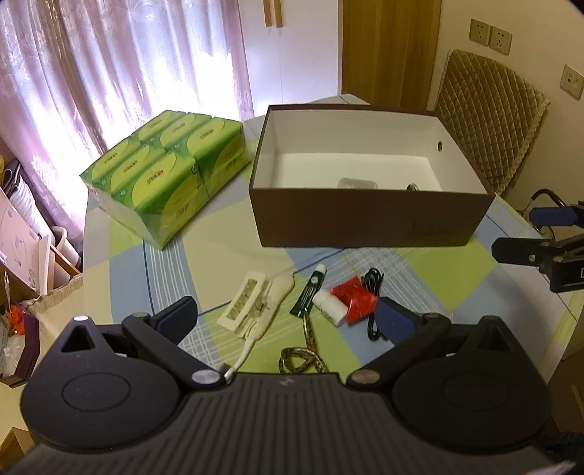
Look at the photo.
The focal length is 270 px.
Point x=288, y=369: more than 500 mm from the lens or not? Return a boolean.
False
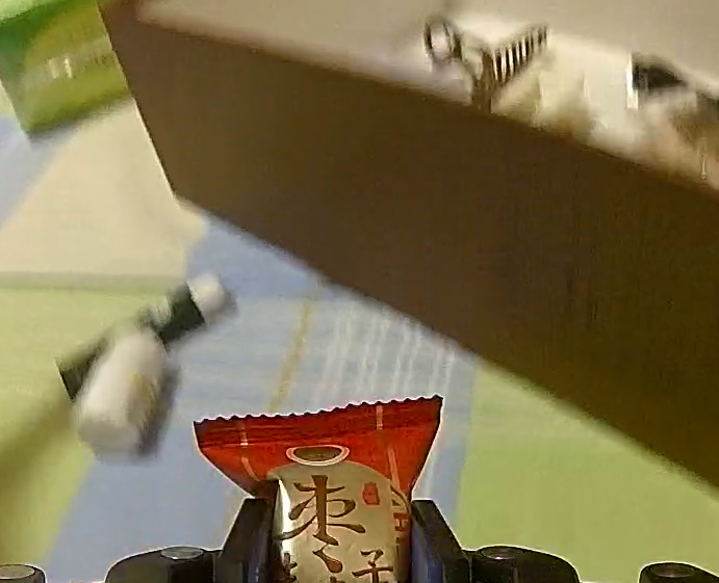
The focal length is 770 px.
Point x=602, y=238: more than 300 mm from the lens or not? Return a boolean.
False
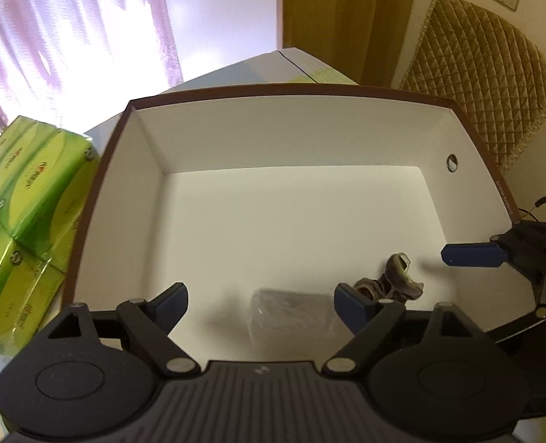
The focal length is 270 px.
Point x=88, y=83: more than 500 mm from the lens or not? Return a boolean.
True
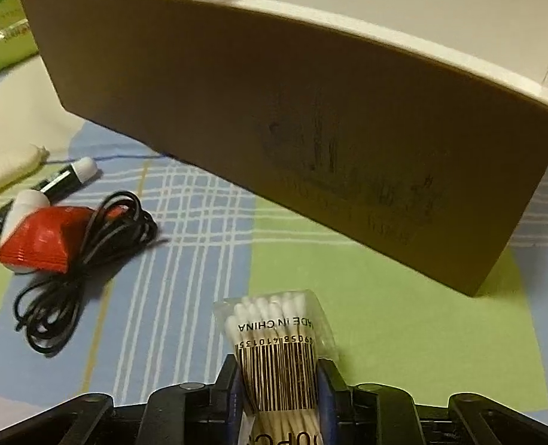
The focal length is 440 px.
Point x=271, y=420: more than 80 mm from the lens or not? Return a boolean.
True
